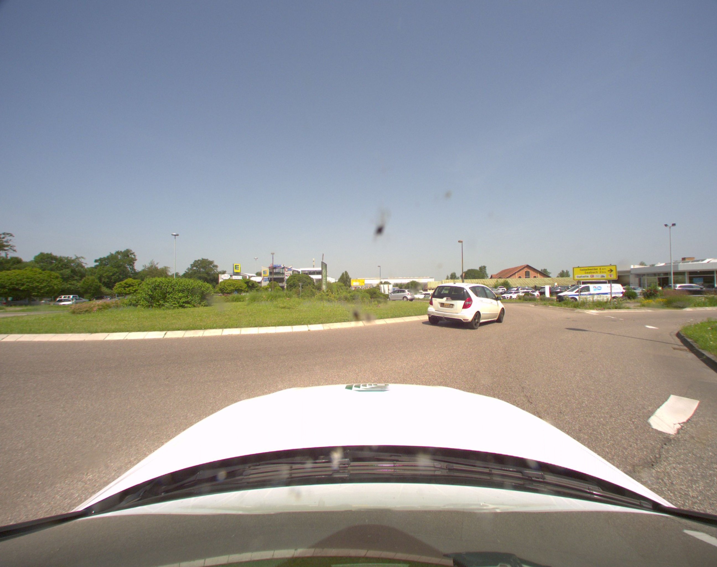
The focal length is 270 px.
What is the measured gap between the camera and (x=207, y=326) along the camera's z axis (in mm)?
8336

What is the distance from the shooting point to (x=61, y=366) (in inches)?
197

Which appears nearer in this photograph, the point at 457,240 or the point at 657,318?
the point at 657,318

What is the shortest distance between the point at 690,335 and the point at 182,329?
1411 centimetres

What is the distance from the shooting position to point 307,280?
57.0m

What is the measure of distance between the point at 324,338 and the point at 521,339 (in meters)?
5.38

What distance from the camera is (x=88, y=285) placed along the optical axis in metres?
64.3

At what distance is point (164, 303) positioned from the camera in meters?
14.4

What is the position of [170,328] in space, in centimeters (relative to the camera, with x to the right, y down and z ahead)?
(-581, 138, 806)

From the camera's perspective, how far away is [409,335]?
25.2 feet

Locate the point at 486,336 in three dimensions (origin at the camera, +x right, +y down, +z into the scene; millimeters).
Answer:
(3528, 1553, 7699)

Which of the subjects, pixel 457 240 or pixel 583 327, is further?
pixel 457 240

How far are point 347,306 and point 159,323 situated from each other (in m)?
8.31

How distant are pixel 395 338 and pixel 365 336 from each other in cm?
87

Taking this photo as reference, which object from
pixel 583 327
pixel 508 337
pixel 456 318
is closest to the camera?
pixel 508 337

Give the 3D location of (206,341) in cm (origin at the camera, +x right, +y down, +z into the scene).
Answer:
(-407, 153, 698)

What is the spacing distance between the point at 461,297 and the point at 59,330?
1236cm

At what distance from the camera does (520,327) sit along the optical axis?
9503 millimetres

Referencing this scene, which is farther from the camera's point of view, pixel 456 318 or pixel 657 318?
pixel 657 318

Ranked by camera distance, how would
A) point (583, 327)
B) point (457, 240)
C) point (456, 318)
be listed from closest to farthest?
point (456, 318)
point (583, 327)
point (457, 240)

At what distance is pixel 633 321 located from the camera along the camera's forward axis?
38.9 ft

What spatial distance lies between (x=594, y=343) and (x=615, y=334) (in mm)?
2330

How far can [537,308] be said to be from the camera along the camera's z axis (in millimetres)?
20486
